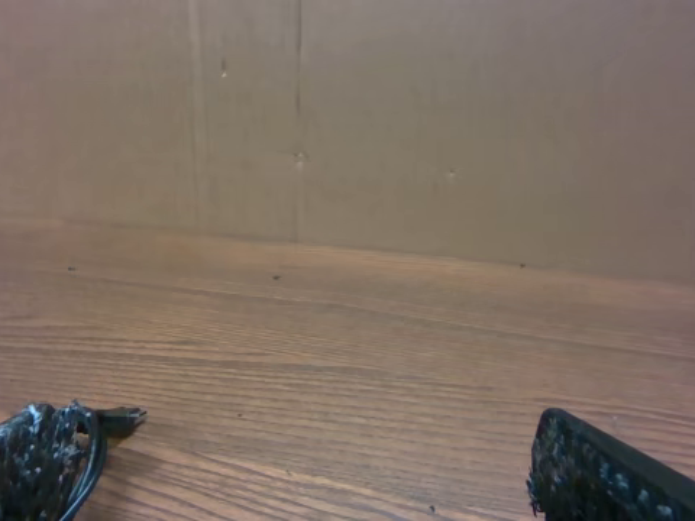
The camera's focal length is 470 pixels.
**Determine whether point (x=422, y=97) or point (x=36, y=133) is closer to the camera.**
point (x=422, y=97)

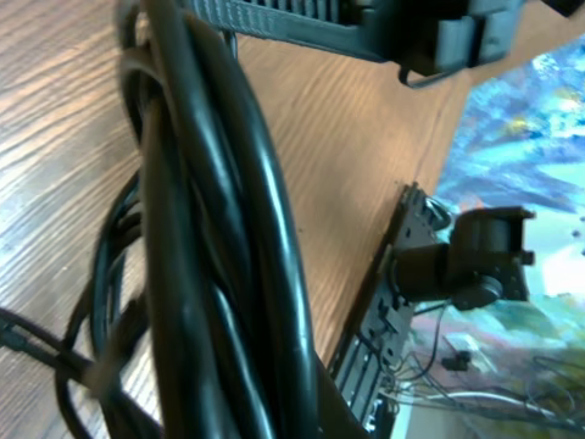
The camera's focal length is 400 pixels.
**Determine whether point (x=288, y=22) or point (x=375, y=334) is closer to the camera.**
point (x=288, y=22)

